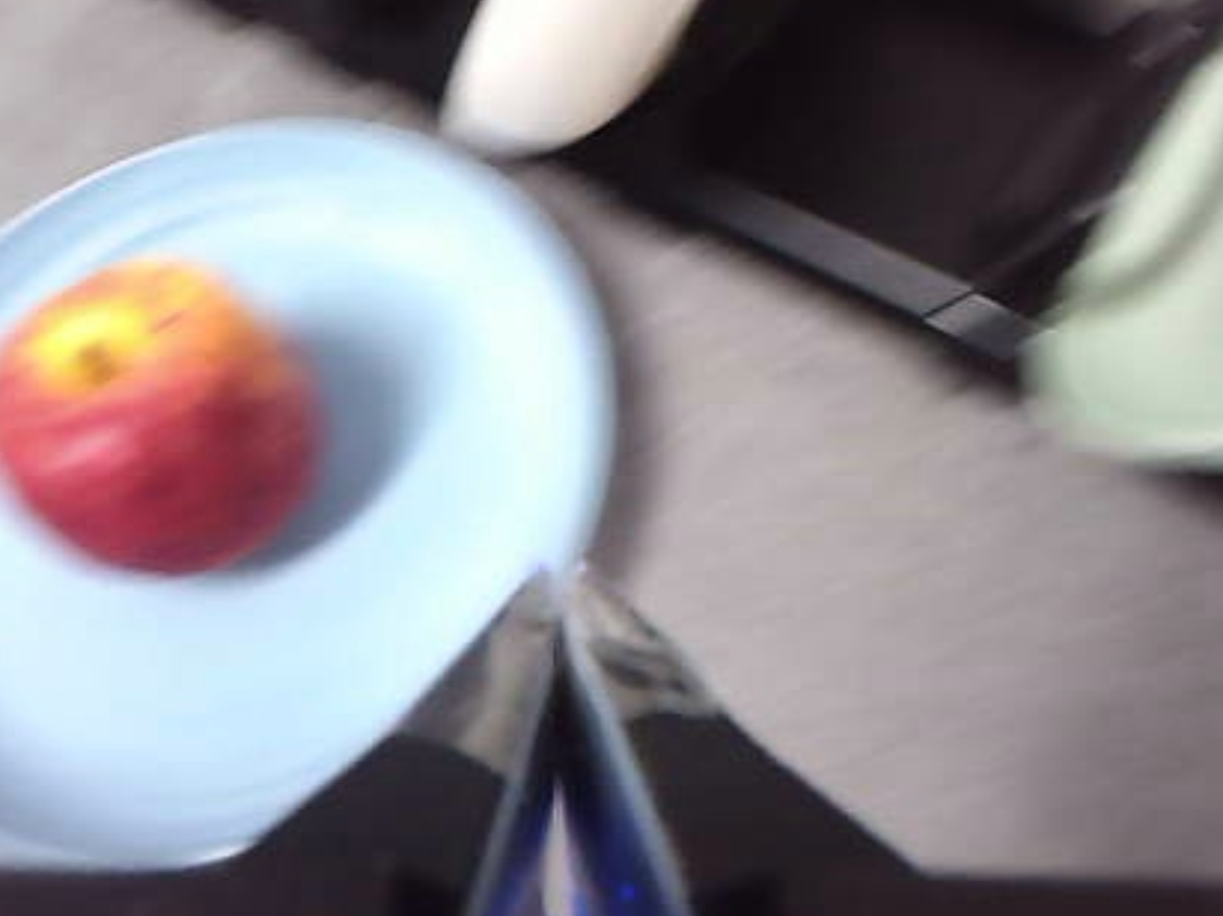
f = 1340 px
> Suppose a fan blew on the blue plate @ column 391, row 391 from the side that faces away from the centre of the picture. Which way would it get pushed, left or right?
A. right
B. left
A. right
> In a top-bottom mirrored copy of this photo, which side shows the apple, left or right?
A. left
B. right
A. left
